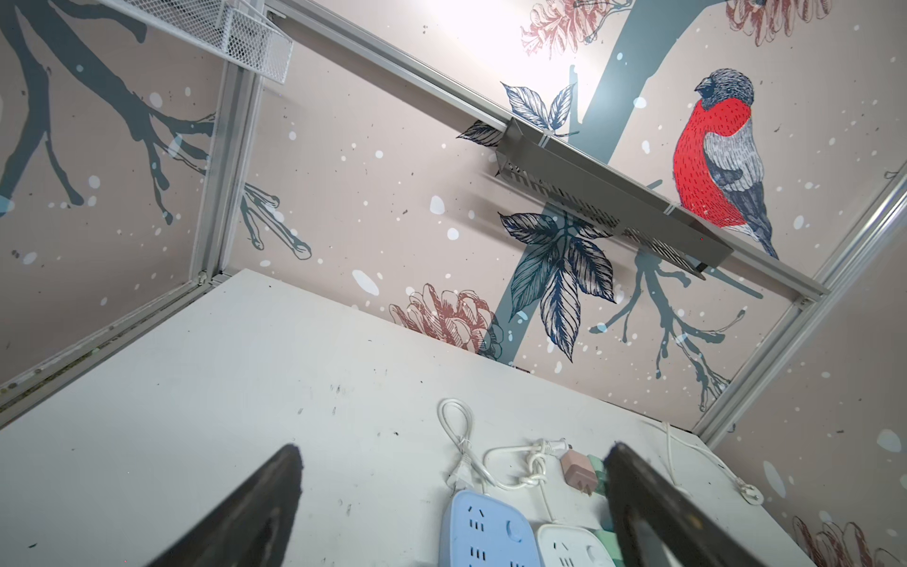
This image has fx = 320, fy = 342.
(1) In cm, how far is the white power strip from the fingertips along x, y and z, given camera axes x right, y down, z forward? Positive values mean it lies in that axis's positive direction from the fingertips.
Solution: (12.8, 22.3, 25.1)
